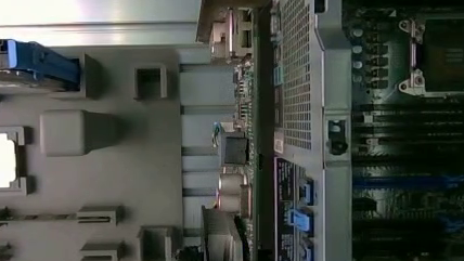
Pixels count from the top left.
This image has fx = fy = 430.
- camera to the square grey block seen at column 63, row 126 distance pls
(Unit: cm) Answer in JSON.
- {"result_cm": 26.6}
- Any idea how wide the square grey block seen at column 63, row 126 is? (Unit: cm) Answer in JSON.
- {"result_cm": 2.8}
